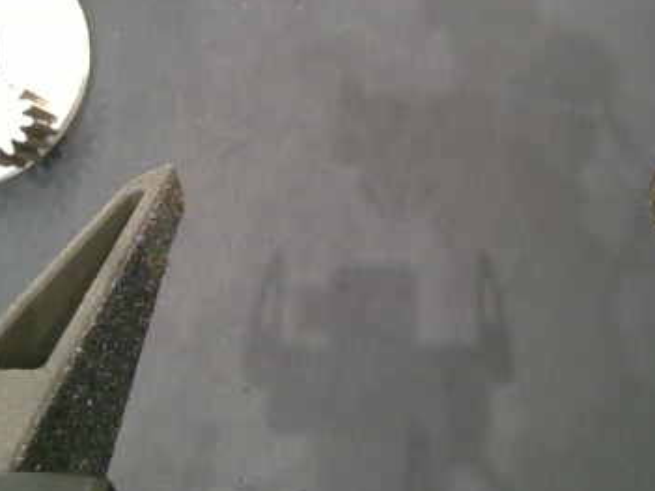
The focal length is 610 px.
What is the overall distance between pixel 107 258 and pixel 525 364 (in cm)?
25.0

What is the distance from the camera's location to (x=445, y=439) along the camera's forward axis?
0.304 metres

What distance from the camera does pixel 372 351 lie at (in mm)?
307

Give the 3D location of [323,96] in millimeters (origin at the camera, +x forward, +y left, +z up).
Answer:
(312, 2, 78)

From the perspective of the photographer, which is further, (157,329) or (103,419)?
(157,329)

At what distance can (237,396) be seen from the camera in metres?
0.311

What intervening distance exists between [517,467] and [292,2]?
264 mm

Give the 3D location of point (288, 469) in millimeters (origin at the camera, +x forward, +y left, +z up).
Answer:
(308, 19, -111)

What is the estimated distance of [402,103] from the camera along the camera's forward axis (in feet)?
1.014

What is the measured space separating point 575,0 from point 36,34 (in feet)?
0.922

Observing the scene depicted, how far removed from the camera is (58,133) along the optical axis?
0.314 m

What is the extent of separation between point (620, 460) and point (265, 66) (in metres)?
0.268

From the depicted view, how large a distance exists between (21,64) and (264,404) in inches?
8.39

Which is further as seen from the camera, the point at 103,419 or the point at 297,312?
the point at 297,312

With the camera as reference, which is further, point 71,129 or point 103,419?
point 71,129

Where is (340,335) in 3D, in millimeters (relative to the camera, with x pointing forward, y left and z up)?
(308, -7, -45)

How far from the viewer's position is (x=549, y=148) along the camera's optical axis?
304 millimetres

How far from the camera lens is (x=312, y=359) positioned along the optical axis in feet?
1.014

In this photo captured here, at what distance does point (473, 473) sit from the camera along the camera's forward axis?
0.993ft

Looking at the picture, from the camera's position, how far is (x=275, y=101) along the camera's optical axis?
313 millimetres
